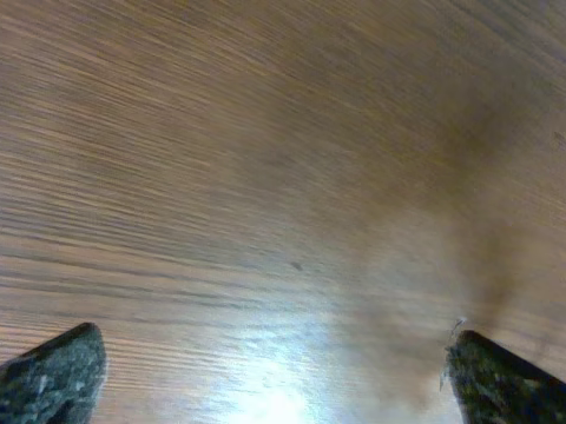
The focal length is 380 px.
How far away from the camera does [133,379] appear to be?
0.165 m

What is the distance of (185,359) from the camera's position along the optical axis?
0.171 meters

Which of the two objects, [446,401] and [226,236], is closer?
[226,236]

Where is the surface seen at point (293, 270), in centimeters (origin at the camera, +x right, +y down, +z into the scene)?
(0.5, 2.7, 17.8)

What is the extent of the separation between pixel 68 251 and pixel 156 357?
59 mm

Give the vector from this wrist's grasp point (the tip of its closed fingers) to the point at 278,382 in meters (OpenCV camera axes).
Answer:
(-0.002, 0.052, 0.097)

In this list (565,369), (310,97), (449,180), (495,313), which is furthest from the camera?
(565,369)

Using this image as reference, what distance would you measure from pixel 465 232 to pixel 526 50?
99mm

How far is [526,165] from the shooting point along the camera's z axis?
0.214 metres

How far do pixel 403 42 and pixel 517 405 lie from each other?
148mm

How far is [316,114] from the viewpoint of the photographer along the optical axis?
0.163 m

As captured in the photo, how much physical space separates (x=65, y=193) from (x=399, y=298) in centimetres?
16.5

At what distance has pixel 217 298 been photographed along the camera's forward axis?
169mm

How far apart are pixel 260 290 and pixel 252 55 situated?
100 mm

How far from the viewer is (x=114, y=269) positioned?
0.493ft

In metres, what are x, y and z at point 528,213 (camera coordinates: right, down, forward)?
(0.146, 0.001, 0.224)

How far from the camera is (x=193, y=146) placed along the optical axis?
149mm

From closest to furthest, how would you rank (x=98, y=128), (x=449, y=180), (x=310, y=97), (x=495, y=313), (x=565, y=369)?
1. (x=98, y=128)
2. (x=310, y=97)
3. (x=449, y=180)
4. (x=495, y=313)
5. (x=565, y=369)

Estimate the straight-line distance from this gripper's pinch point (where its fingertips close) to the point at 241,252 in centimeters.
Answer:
7.6

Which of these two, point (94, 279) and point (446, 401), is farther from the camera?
point (446, 401)

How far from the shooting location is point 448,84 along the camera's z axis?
0.182 m

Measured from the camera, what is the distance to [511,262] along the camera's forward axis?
23.0cm

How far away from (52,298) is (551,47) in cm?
26.4

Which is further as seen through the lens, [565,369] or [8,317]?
[565,369]

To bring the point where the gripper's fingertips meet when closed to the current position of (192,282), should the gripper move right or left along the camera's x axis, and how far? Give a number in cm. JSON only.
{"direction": "left", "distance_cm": 3.8}

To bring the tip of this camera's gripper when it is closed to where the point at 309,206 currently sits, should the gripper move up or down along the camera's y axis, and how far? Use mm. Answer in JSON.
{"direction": "up", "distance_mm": 36}

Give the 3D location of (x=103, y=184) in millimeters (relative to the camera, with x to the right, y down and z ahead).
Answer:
(-66, -10, 141)
